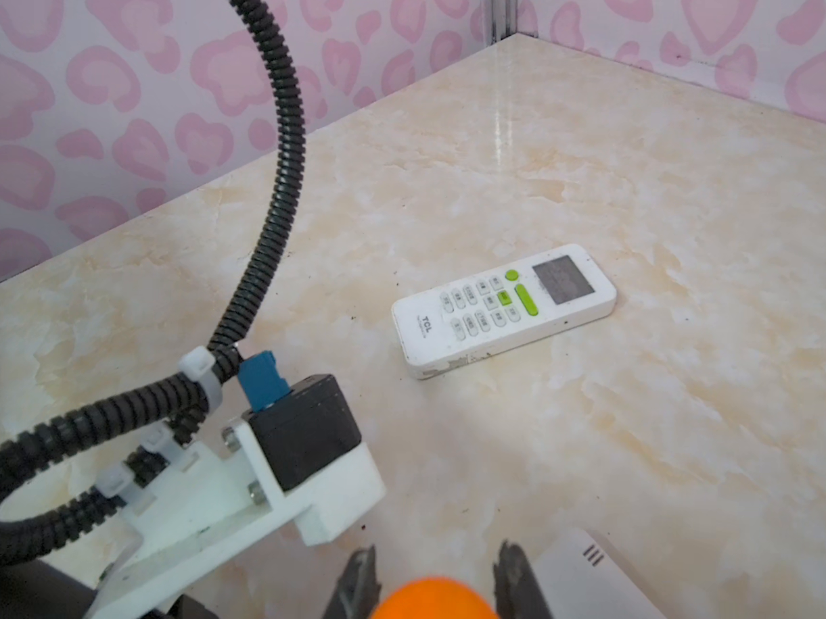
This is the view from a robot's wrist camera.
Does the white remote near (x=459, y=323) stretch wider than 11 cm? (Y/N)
N
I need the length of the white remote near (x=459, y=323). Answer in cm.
13.9 cm
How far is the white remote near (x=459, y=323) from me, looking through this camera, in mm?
288 mm
